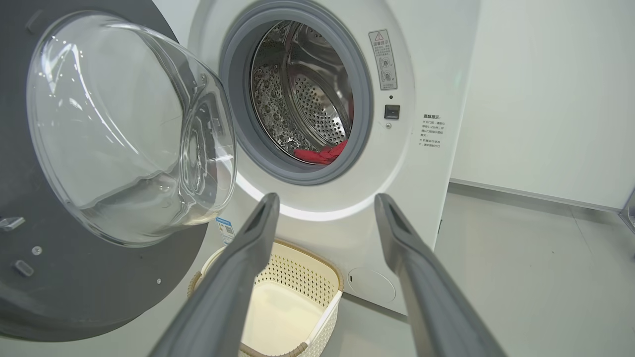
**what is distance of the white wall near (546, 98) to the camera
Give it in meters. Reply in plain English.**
The depth of the white wall near (546, 98) is 0.656 meters.

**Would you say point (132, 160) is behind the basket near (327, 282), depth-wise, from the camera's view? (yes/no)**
No.

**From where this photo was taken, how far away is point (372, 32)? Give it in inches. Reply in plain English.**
From where the picture was taken, point (372, 32) is about 12.6 inches away.

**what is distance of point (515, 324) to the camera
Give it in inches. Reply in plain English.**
From the viewpoint of this photo, point (515, 324) is 19.6 inches away.

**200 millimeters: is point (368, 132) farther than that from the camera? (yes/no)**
Yes.

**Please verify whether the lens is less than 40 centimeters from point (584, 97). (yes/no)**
No.

